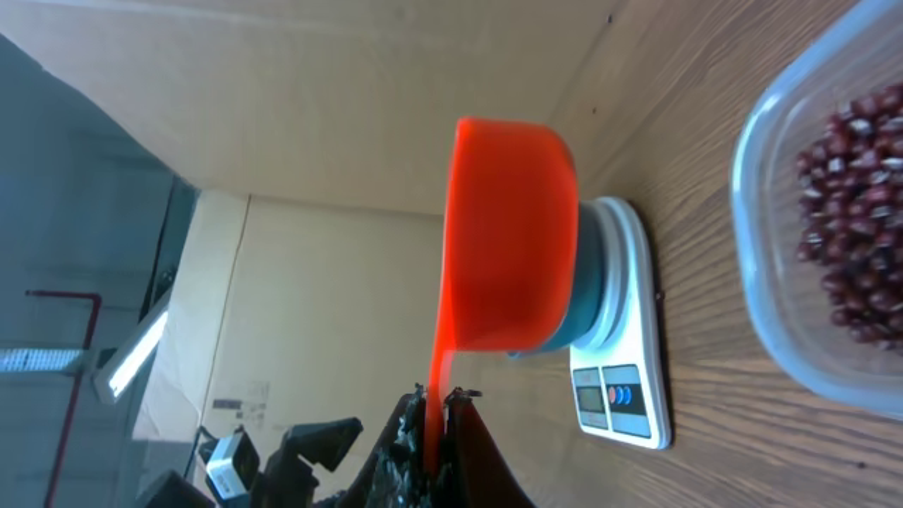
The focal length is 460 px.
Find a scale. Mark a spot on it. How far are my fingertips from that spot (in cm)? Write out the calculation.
Where the fingertips would meet: pixel (446, 420), depth ≈ 9.5 cm
Scale: pixel (615, 359), depth ≈ 38.9 cm
Ahead = object depth - fingertip depth = 38.9 - 9.5 = 29.4 cm
Right of the fingertips ≈ 14.3 cm
Down from the fingertips ≈ 5.7 cm
Distance = sqrt(ahead^2 + right^2 + down^2) = sqrt(29.4^2 + 14.3^2 + 5.7^2) = 33.2 cm
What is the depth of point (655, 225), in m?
0.385
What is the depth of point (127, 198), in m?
2.640
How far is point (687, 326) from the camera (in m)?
0.329
